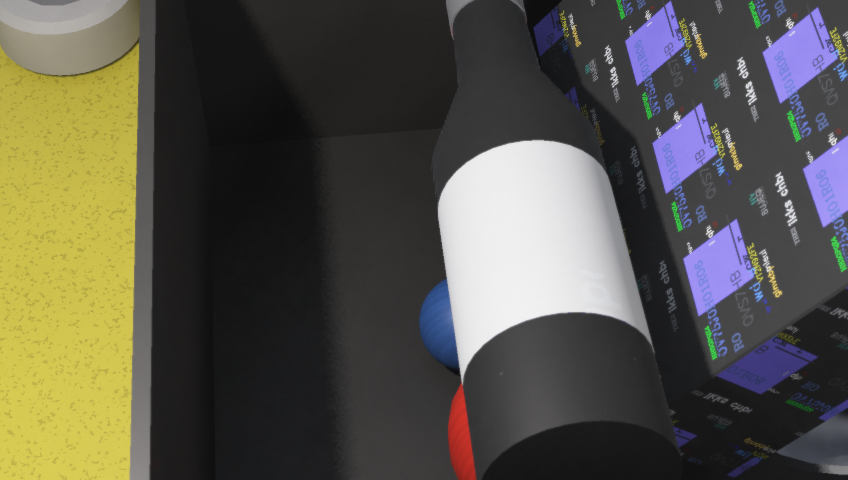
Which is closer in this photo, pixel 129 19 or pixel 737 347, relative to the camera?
pixel 737 347

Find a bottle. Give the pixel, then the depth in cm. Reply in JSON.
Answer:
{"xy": [540, 273], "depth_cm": 45.6}

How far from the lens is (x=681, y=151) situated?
531 millimetres

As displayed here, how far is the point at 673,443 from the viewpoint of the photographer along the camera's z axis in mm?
430

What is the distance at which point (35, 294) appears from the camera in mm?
651

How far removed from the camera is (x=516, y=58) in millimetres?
546

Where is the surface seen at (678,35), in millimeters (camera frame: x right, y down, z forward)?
(93, -75, 554)

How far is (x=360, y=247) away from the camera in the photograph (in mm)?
662

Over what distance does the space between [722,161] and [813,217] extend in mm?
50

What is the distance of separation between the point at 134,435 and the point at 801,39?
0.254 metres

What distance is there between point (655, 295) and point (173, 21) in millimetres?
211

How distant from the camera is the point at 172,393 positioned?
471 millimetres

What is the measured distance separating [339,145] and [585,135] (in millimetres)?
211

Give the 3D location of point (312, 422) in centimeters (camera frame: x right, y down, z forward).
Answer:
(-4.5, 7.3, 60.7)

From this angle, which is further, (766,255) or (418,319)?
(418,319)

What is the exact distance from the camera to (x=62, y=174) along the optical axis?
69.4 centimetres

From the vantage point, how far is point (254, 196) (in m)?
0.681
